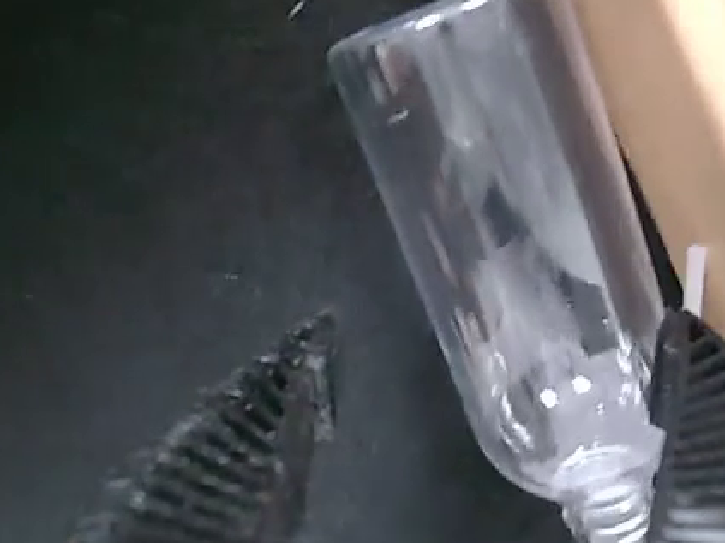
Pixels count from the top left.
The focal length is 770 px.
How far away does the point at (14, 538) sit from the point where this was shot?

17 cm.

Depth estimate for the point at (167, 31), please.

15 cm.

Depth reading at the point at (161, 83)?

15 cm.

distance the point at (724, 208) and the point at (33, 244)

13 cm.

Depth reading at the point at (33, 244)?

16 cm.

The point at (350, 220) or the point at (724, 208): which one is nearer the camera?

The point at (724, 208).

